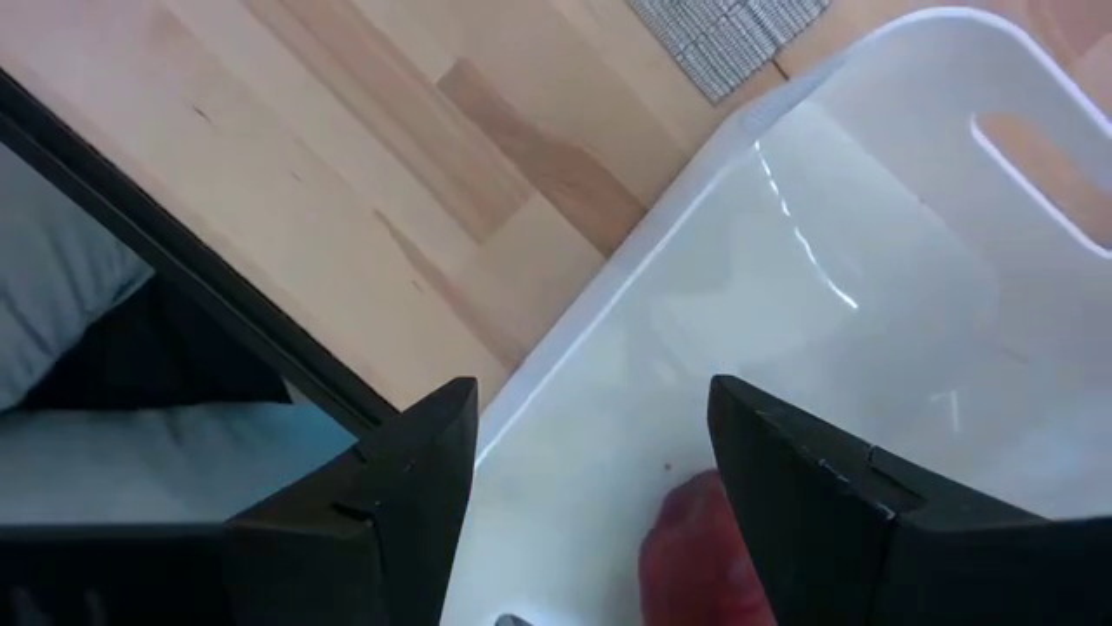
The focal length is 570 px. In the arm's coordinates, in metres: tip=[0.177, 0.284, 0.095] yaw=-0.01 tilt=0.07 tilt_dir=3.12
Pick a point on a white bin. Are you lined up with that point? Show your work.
White bin: pixel (869, 261)
Where the gripper would land: (605, 272)
Error right in the image ~ 0.092 m
Error up in the image ~ 0.004 m
Image right, in the arm's axes = (cos(yaw), sin(yaw)) = (cos(-0.01), sin(-0.01)) = (1.000, -0.010)
Image up, in the arm's axes = (-sin(yaw), cos(yaw)) = (0.010, 1.000)
Move = error right * image right + error up * image up = 0.092 * (1.000, -0.010) + 0.004 * (0.010, 1.000) = (0.092, 0.003) m
Goal = tip + move = (0.177, 0.284) + (0.092, 0.003) = (0.269, 0.287) m
Distance to move = sqrt(0.092**2 + 0.003**2) = 0.092 m
Lined up (within 0.02 m)? 0.092 >= 0.02, so no
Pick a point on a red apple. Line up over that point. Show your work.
Red apple: pixel (695, 555)
Where the gripper would land: (605, 272)
Error right in the image ~ 0.030 m
Error up in the image ~ -0.077 m
Image right, in the arm's axes = (cos(yaw), sin(yaw)) = (cos(-0.01), sin(-0.01)) = (1.000, -0.010)
Image up, in the arm's axes = (-sin(yaw), cos(yaw)) = (0.010, 1.000)
Move = error right * image right + error up * image up = 0.030 * (1.000, -0.010) + (-0.077) * (0.010, 1.000) = (0.029, -0.077) m
Goal = tip + move = (0.177, 0.284) + (0.029, -0.077) = (0.206, 0.207) m
Distance to move = sqrt(0.029**2 + (-0.077)**2) = 0.082 m
Lined up already (within 0.02 m)? 0.082 >= 0.02, so no
